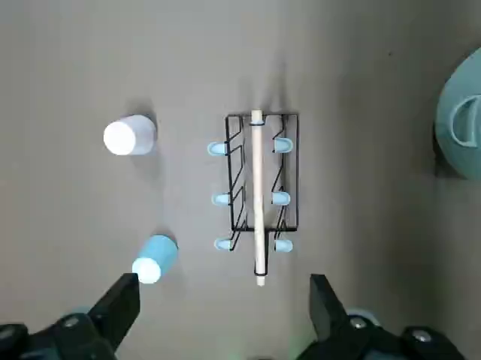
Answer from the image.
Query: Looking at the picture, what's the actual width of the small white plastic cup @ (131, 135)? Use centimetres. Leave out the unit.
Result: 9.3
